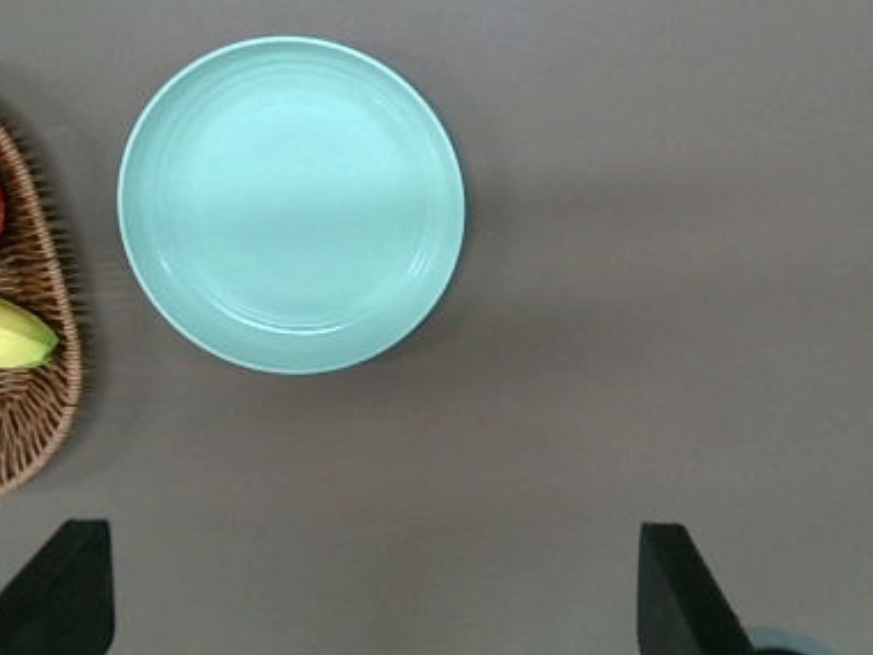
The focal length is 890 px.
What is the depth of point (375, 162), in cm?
52.3
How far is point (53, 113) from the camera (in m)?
0.522
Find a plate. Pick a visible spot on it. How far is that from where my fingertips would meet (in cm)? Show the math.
Where the fingertips would meet: pixel (378, 542), depth ≈ 16.4 cm
Plate: pixel (295, 205), depth ≈ 52.9 cm
Ahead = object depth - fingertip depth = 52.9 - 16.4 = 36.5 cm
Right of the fingertips ≈ -7.2 cm
Down from the fingertips ≈ -6.2 cm
Straight-line distance = sqrt(ahead^2 + right^2 + down^2) = sqrt(36.5^2 + (-7.2)^2 + (-6.2)^2) = 37.7 cm
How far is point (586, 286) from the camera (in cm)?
54.5
